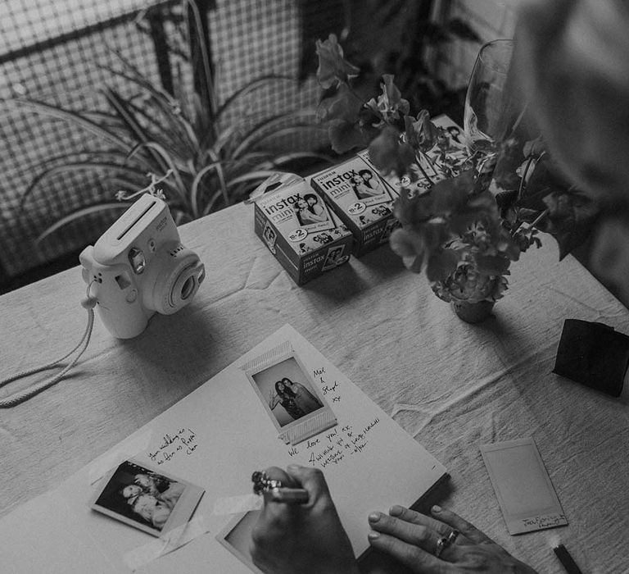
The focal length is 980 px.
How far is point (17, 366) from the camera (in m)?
0.88
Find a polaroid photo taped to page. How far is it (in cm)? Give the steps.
Location: (146, 498)
Endpoints: (97, 490), (196, 505)
Span in pixels = sqrt((196 - 97)^2 + (505 - 490)^2) = 100 px
Actual span: about 8.2 cm
Depth = focal length * actual span / span in pixels = 980 * 8.2 / 100 = 80.4 cm
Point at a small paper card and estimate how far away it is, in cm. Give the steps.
Location: (522, 486)
Endpoints: (500, 443), (544, 528)
Span in pixels = sqrt((544 - 500)^2 + (528 - 443)^2) = 96 px
Actual span: about 8.2 cm
Depth = focal length * actual span / span in pixels = 980 * 8.2 / 96 = 83.7 cm
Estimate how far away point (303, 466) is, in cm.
82.8
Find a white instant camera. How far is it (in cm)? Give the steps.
Location: (141, 269)
Endpoints: (119, 338), (160, 200)
Span in pixels = sqrt((160 - 119)^2 + (338 - 200)^2) = 144 px
Actual span: about 12.6 cm
Depth = focal length * actual span / span in pixels = 980 * 12.6 / 144 = 85.8 cm
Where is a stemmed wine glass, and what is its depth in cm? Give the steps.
Location: (486, 107)
Endpoints: (477, 190), (495, 41)
Span in pixels = sqrt((495 - 477)^2 + (190 - 41)^2) = 150 px
Actual span: about 13.7 cm
Depth = focal length * actual span / span in pixels = 980 * 13.7 / 150 = 89.5 cm
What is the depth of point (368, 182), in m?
0.96
